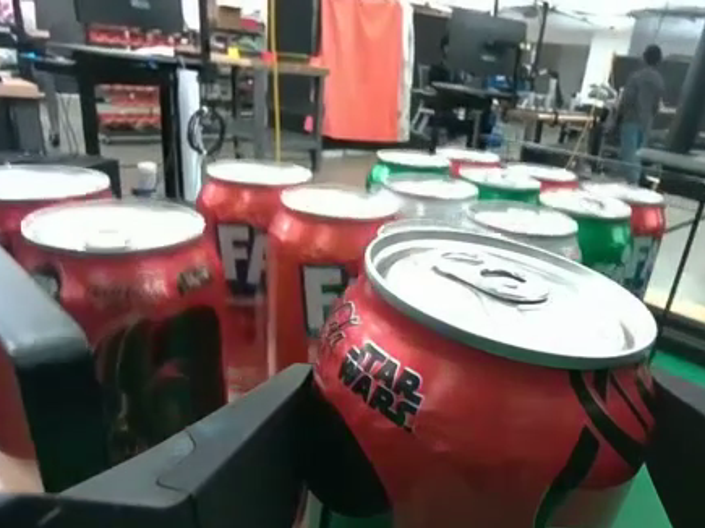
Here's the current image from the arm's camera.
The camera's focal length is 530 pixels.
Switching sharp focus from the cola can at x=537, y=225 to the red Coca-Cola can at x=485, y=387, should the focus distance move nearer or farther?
nearer
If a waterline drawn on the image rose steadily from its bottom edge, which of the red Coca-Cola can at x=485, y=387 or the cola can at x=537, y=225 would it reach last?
the cola can
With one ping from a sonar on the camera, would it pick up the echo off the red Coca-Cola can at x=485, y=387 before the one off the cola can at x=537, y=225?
yes
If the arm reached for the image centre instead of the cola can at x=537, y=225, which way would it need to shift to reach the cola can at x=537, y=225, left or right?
right
